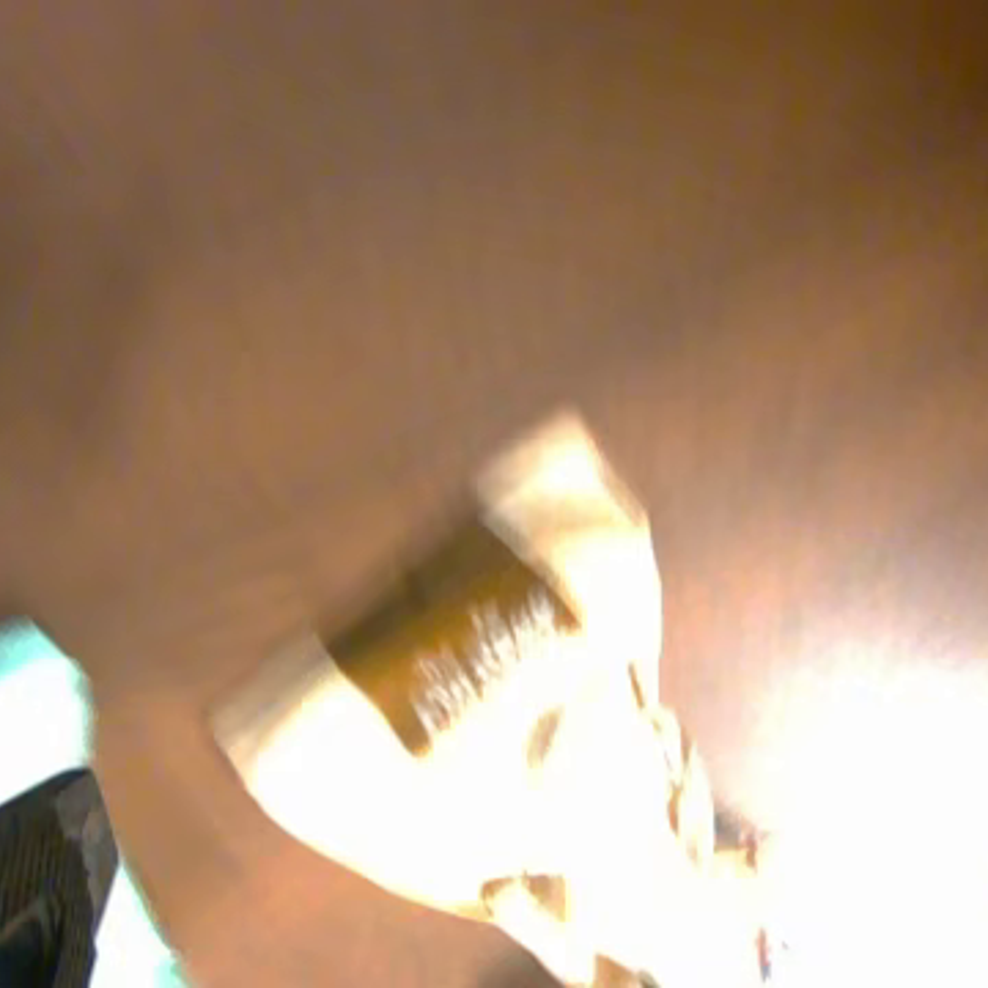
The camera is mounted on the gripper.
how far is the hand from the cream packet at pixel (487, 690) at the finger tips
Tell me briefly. Estimated at 18.4 centimetres.
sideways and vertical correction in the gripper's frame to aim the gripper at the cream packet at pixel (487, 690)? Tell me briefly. Shift 2.3 centimetres left and 9.9 centimetres down.
